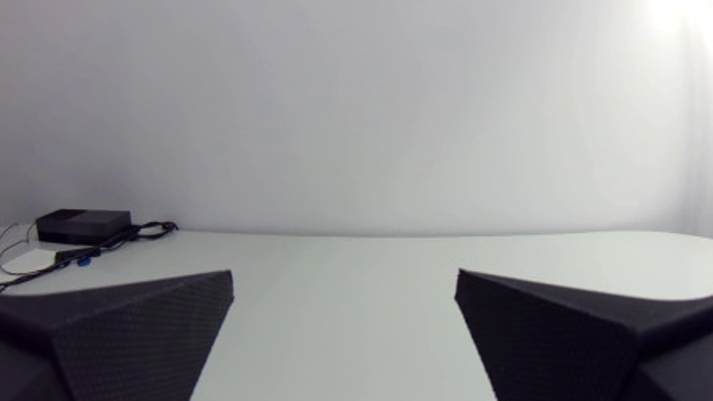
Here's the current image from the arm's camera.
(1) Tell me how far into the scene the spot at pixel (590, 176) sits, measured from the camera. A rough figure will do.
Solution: 0.78 metres
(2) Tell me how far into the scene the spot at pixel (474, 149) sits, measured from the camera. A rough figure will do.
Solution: 0.77 metres
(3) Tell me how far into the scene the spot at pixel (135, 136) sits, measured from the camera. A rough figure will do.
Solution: 0.75 metres
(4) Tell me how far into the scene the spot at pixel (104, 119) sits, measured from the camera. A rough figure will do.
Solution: 0.73 metres
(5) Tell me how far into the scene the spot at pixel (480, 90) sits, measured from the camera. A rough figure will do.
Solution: 0.73 metres
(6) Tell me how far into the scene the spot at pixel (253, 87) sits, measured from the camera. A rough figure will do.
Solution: 0.73 metres
